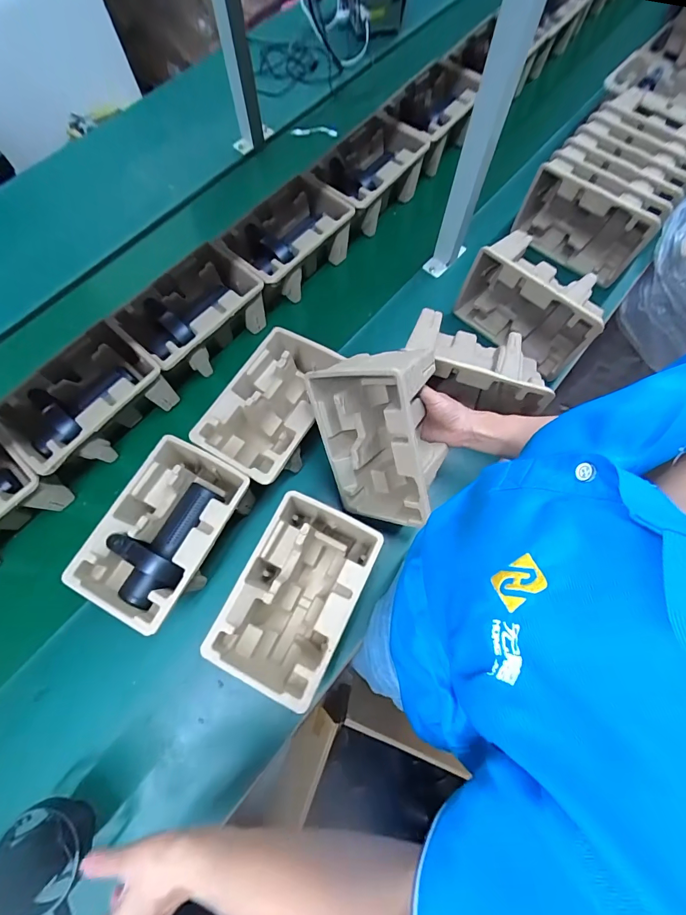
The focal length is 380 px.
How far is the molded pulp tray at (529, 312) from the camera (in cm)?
66.7
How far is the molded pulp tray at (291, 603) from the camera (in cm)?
53.0
